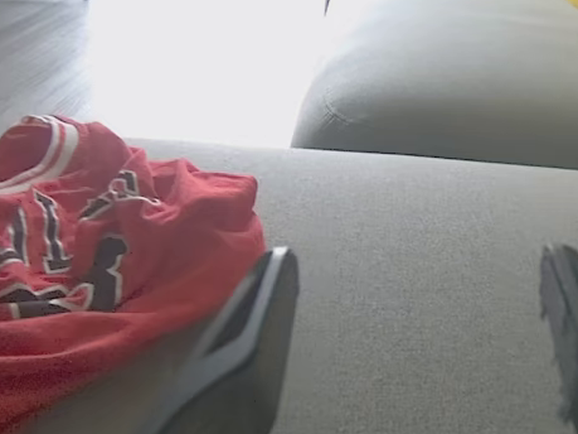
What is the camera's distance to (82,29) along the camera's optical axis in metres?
1.958

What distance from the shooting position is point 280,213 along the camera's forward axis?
15.79 inches

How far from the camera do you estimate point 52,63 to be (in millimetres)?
1699

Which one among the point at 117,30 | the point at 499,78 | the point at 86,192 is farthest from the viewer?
the point at 117,30

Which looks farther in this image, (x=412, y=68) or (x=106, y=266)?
(x=412, y=68)

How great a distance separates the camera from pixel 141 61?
1763 mm

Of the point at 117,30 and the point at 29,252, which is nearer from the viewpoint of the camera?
the point at 29,252

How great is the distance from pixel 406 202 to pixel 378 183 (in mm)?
32

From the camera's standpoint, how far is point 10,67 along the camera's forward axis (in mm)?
1663

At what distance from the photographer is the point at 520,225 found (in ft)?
1.278

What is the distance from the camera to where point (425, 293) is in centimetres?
33.1

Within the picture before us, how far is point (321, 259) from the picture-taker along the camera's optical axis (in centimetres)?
35.9

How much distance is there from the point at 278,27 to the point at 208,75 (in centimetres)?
54.7

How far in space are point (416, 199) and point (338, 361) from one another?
16.2 centimetres

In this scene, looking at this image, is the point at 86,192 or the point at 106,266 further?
the point at 86,192

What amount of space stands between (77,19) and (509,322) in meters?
2.015

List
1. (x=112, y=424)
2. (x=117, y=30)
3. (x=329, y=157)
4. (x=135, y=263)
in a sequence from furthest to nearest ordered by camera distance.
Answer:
(x=117, y=30) > (x=329, y=157) > (x=135, y=263) > (x=112, y=424)

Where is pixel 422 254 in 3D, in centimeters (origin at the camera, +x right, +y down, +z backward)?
(7.8, 2.2, -36.2)

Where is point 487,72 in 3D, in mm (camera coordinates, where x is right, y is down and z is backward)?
(248, -182, -740)

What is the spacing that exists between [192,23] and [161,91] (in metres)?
0.606

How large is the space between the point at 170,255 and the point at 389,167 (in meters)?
0.203

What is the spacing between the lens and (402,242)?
37.2 cm

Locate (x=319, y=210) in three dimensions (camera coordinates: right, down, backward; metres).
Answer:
(0.020, -0.005, -0.407)
